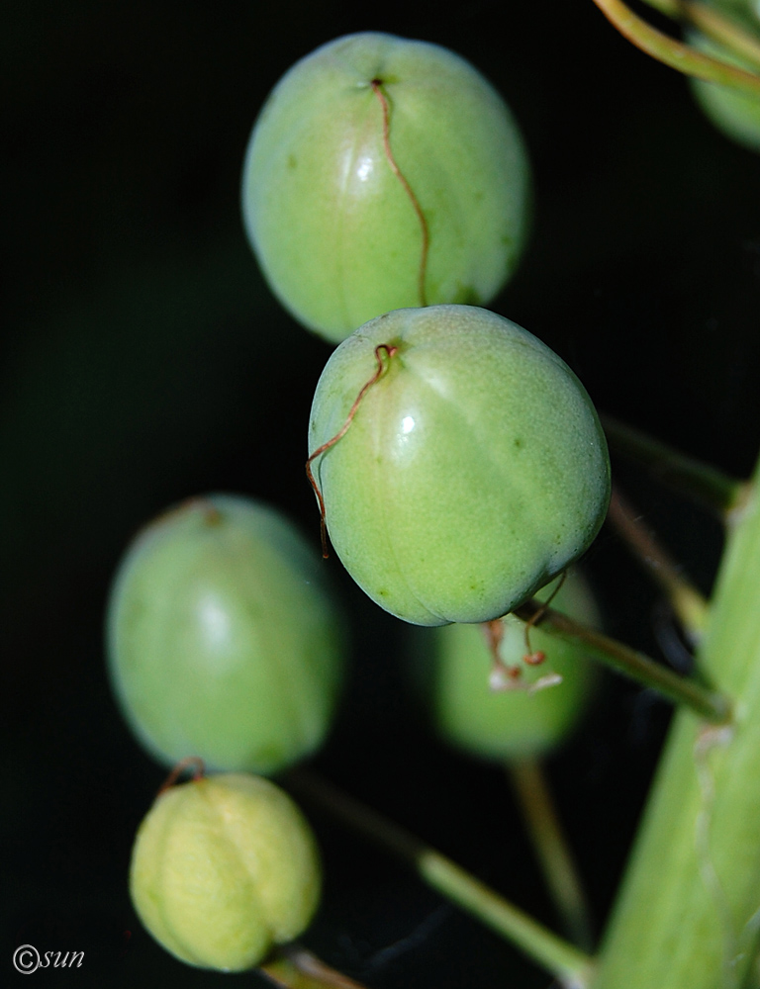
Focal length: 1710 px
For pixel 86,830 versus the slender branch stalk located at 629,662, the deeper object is pixel 86,830.
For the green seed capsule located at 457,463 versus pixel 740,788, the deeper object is pixel 740,788.
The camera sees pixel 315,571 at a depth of 0.114m.
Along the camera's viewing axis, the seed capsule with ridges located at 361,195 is 0.098m out.
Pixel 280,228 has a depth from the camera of 0.103m.
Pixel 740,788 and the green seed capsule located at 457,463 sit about 0.034m from each other.
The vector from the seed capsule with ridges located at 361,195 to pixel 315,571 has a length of 0.028m.
